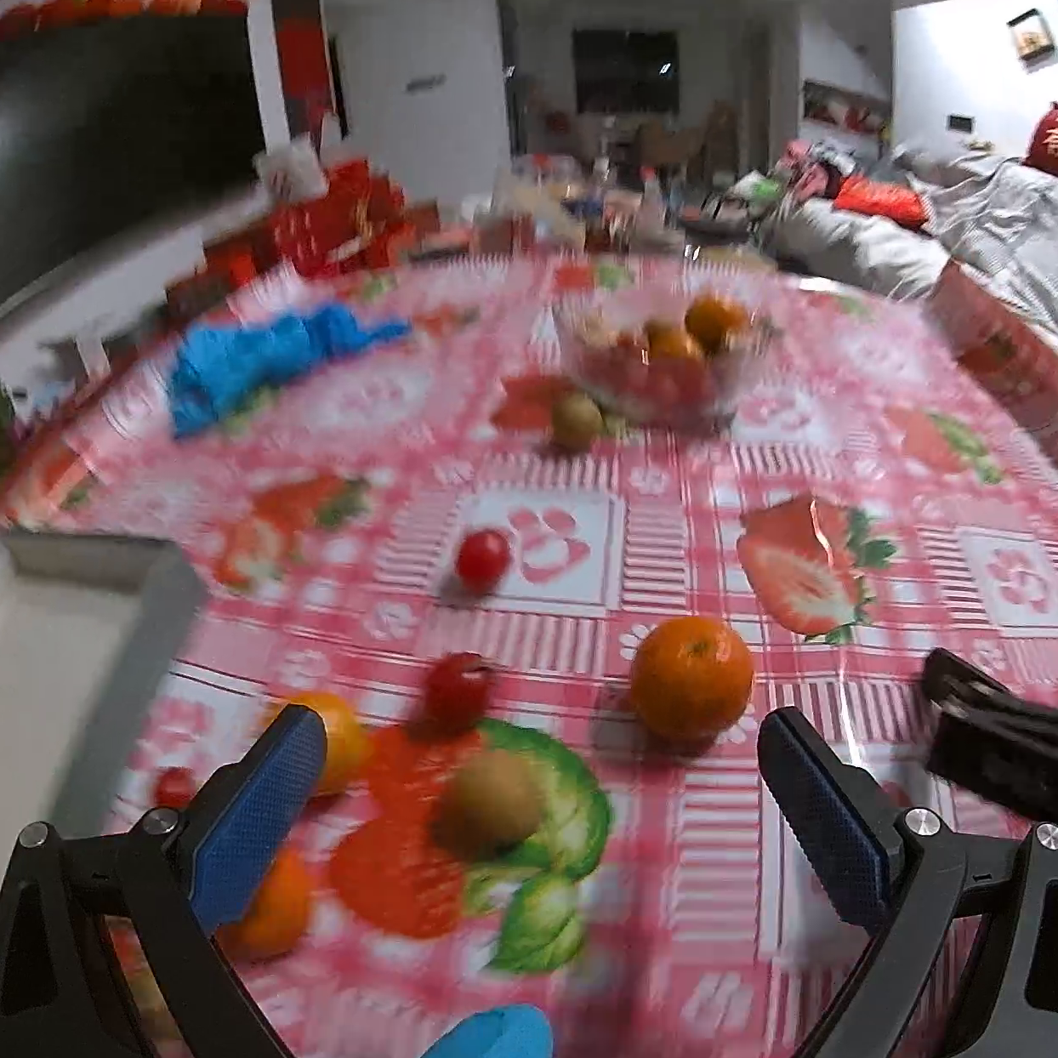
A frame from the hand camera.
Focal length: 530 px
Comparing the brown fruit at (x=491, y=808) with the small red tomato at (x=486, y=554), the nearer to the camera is the brown fruit.
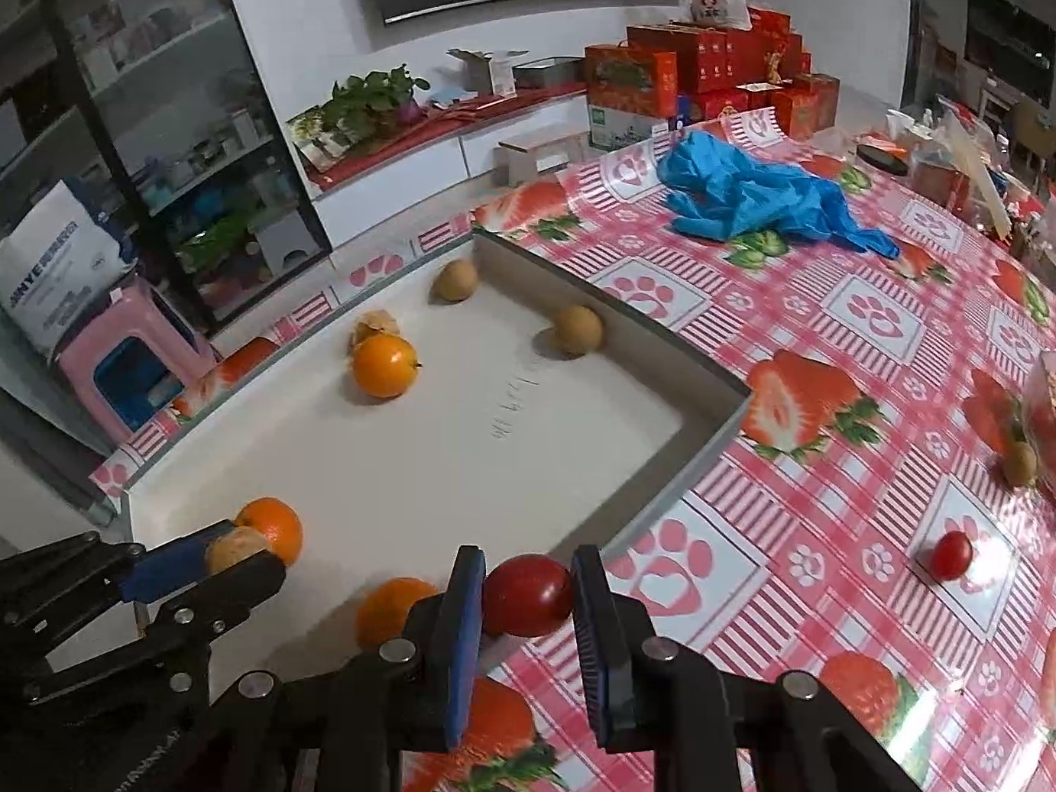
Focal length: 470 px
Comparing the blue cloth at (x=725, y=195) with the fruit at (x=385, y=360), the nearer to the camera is the fruit.
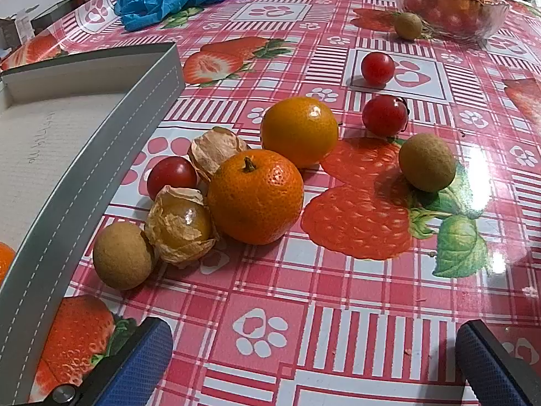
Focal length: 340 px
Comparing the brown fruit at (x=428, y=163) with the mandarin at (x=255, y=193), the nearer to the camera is the mandarin.
